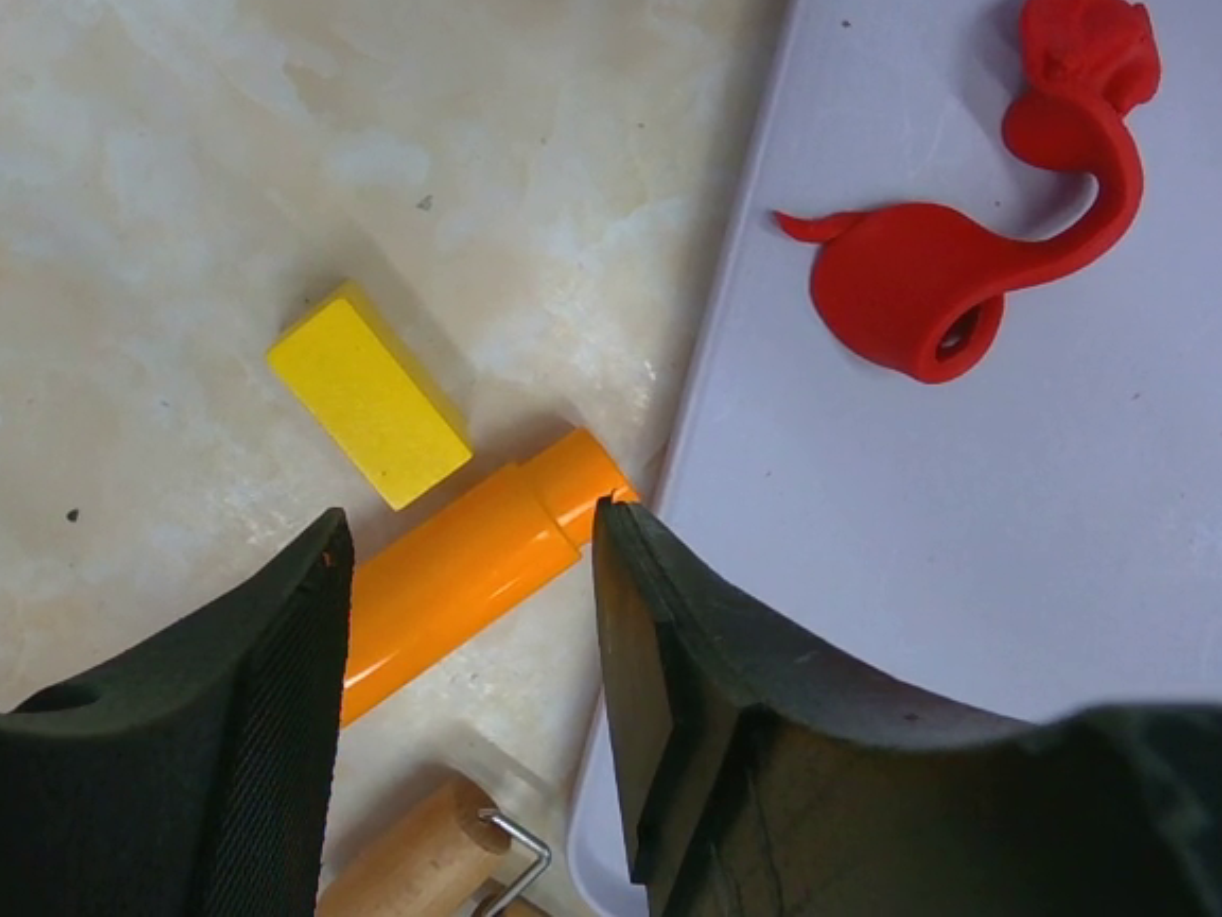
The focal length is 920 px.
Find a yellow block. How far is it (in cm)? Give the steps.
Pixel: (342, 364)
Edge pixels: (305, 316), (441, 479)
Size in the image = √((441 - 305)² + (479 - 316)²) = 212 px
Actual size ≈ 5.1 cm
Depth = focal length × actual size / size in the image = 920 × 5.1 / 212 = 22.1 cm
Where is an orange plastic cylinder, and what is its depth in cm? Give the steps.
Pixel: (493, 546)
Edge pixels: (428, 521), (495, 616)
Size in the image = √((495 - 428)² + (616 - 521)²) = 116 px
Actual size ≈ 2.9 cm
Depth = focal length × actual size / size in the image = 920 × 2.9 / 116 = 23.0 cm
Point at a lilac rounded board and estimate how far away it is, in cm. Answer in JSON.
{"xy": [1061, 529], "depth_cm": 26.2}
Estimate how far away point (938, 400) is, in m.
0.249
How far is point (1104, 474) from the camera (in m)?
0.258
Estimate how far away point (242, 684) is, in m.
0.080
